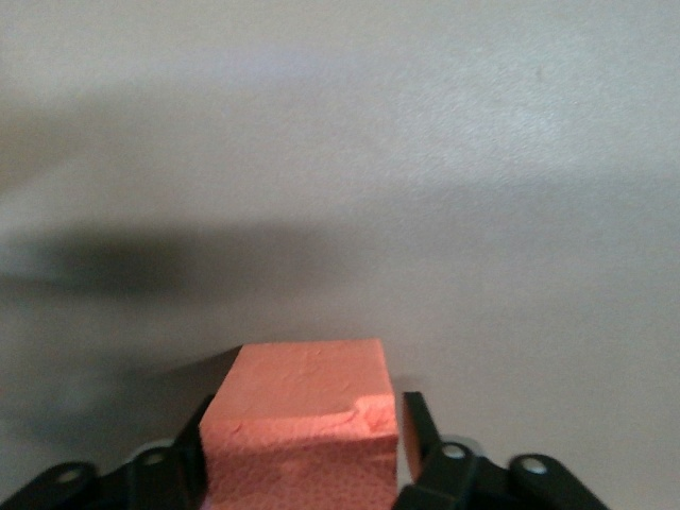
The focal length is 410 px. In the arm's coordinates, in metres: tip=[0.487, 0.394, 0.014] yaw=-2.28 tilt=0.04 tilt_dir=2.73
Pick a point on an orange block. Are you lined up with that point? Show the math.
Orange block: pixel (303, 425)
Where the gripper would land: (315, 406)
Offset right in the image: about -0.001 m
Offset up in the image: about 0.019 m (measured in the arm's xy plane; from this camera angle, the point appears below the landing spot)
Image right, in the arm's axes = (cos(yaw), sin(yaw)) = (cos(-2.28), sin(-2.28)) = (-0.651, -0.759)
Image up, in the arm's axes = (-sin(yaw), cos(yaw)) = (0.759, -0.651)
Move = offset right * image right + offset up * image up = -0.001 * (-0.651, -0.759) + 0.019 * (0.759, -0.651) = (0.015, -0.012) m
New position = tip + move = (0.487, 0.394) + (0.015, -0.012) = (0.502, 0.382) m
Length of the move = sqrt(0.015^2 + (-0.012)^2) = 0.019 m
Lined up (within 0.02 m)? 0.019 < 0.02, so yes
